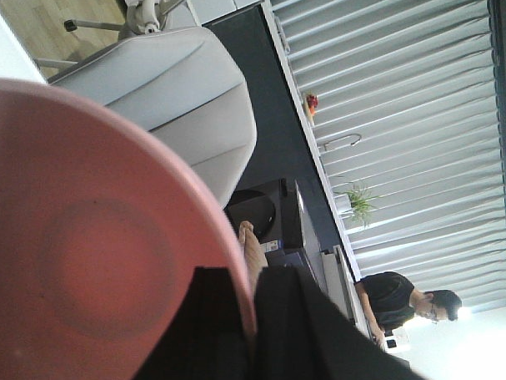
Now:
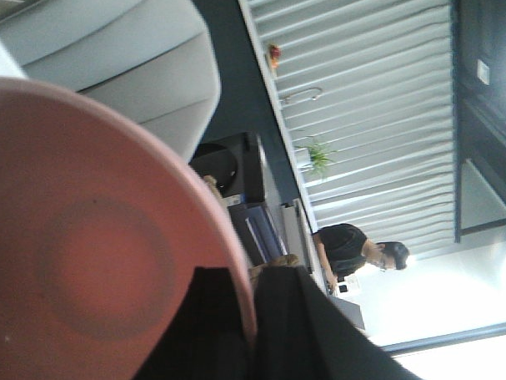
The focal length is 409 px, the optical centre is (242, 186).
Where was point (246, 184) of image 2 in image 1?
[284, 230]
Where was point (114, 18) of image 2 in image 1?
[159, 74]
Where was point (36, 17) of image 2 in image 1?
[90, 74]
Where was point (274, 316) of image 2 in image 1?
on the gripper
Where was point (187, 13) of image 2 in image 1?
[227, 67]
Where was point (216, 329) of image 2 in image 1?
on the gripper
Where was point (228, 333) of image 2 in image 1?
on the gripper
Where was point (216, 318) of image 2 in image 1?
on the gripper
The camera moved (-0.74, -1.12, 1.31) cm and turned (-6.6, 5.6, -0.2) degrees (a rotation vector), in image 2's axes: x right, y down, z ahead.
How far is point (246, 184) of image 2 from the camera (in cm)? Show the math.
Match in image 1: (284, 230)
Lens distortion: small
Without the rotation = (284, 230) rotated by (6.6, -5.6, 0.2) degrees = (244, 183)
Shift in x = 244 - 246 = -2 px, too small to triangulate
Depth ≈ 189.8 cm
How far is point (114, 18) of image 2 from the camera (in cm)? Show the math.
Match in image 1: (159, 74)
Lens distortion: small
Without the rotation = (159, 74) rotated by (6.6, -5.6, 0.2) degrees = (113, 17)
Shift in x = 113 - 114 = -1 px, too small to triangulate
Depth ≈ 88.6 cm
